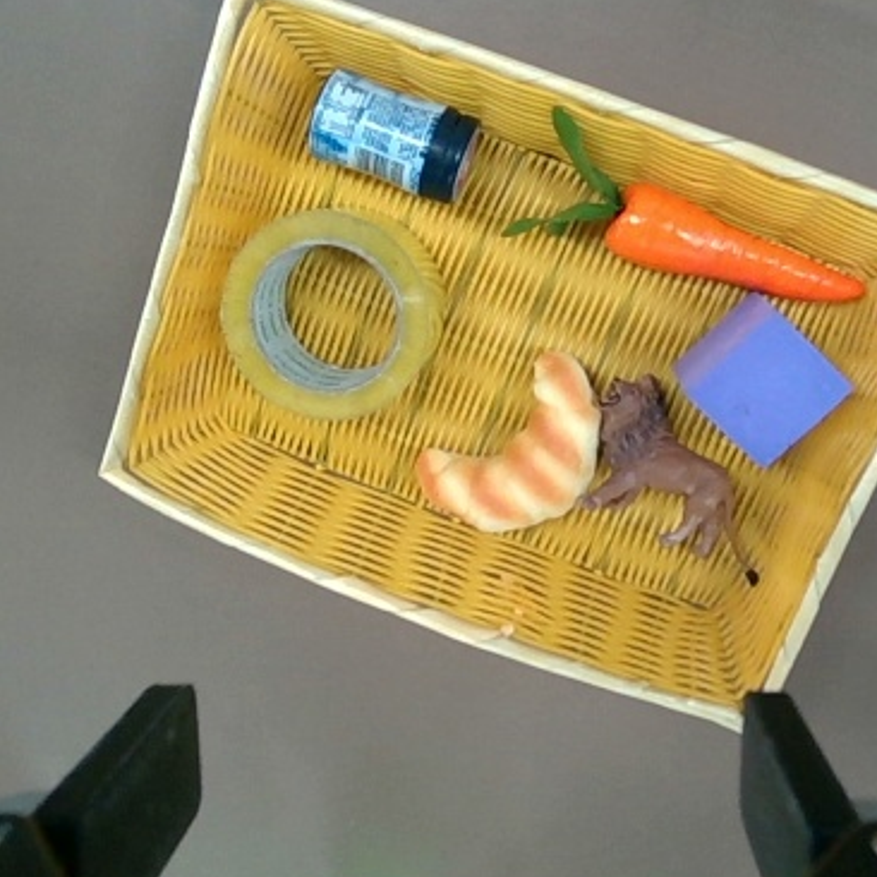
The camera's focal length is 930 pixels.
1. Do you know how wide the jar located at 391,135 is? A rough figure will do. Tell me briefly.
44 millimetres, roughly.
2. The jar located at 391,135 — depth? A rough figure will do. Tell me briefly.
Around 460 millimetres.
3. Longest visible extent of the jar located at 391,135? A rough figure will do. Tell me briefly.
80 millimetres, roughly.
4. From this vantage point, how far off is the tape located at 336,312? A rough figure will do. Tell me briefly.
Maybe 536 millimetres.
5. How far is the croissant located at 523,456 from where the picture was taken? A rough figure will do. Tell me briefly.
Somewhere near 512 millimetres.
